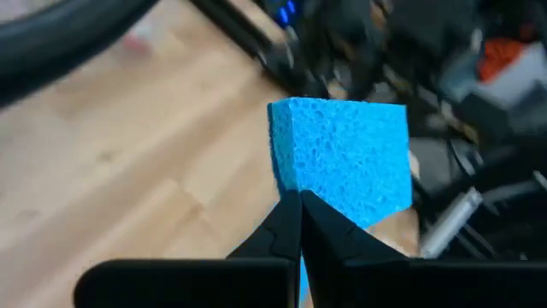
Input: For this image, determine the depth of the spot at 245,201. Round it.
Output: 33 cm
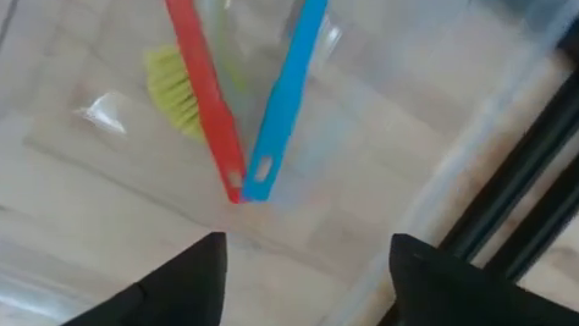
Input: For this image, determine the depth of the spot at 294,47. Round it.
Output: 26 cm
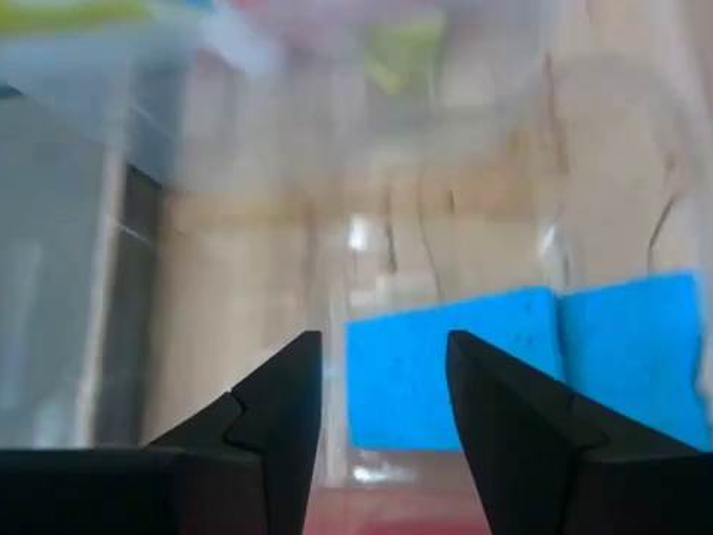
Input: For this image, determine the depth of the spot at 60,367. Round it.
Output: 28 cm
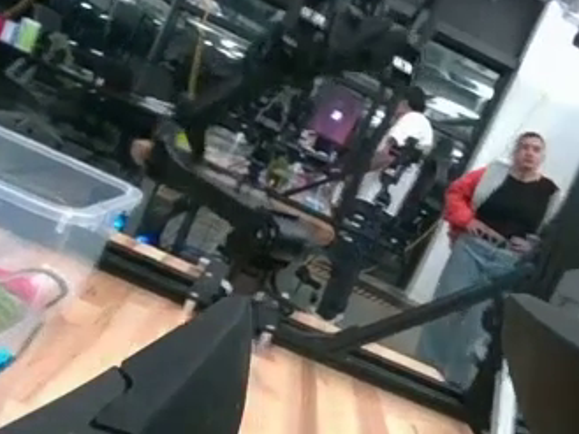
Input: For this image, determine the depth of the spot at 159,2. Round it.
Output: 466 cm
